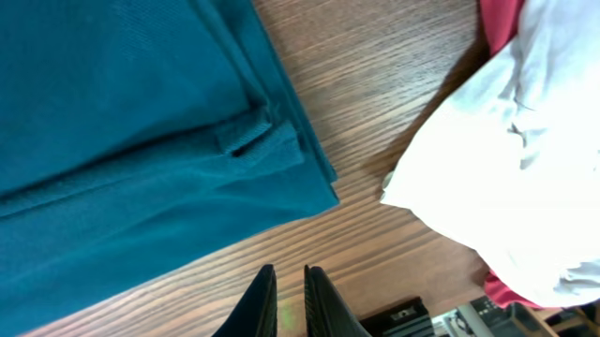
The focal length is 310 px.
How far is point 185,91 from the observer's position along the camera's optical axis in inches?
5.67

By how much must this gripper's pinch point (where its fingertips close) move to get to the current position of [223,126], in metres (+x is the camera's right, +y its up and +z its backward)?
(-0.037, 0.056, -0.059)

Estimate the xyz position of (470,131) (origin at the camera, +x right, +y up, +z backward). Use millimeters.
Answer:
(108, 23, -188)

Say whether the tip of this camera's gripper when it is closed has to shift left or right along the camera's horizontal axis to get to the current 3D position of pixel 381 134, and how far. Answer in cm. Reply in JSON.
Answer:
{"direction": "right", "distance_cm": 5.3}

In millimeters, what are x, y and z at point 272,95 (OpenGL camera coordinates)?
(-13, 36, -154)

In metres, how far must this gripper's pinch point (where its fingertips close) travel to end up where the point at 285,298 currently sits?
0.196

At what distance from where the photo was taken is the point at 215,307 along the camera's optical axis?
0.259m

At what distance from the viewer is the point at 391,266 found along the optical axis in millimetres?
276

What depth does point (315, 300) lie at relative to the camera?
0.070 m

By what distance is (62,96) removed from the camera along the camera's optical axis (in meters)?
0.134

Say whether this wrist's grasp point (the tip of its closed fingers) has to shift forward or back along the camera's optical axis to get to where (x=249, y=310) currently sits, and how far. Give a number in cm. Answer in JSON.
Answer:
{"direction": "back", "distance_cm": 3.1}

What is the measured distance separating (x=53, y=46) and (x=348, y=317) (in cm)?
15.1

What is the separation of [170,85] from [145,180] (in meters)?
0.052

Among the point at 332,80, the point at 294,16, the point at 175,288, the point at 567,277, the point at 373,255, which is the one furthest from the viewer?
the point at 567,277

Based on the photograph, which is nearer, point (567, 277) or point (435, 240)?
point (435, 240)

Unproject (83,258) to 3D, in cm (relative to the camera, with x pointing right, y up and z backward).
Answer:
(-13.5, -5.8, -19.0)

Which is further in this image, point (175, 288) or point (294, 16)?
point (175, 288)

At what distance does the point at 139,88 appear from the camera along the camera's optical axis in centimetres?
13.9

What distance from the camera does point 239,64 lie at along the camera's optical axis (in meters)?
0.141

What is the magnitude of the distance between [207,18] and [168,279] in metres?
0.188

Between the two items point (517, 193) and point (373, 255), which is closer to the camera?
point (517, 193)

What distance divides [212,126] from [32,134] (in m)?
0.082

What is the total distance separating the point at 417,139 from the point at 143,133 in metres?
0.157

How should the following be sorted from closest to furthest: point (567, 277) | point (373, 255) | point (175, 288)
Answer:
point (175, 288)
point (373, 255)
point (567, 277)

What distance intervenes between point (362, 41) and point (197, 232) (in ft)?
0.493

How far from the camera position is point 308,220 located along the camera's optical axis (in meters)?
0.222

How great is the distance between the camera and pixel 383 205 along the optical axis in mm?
229
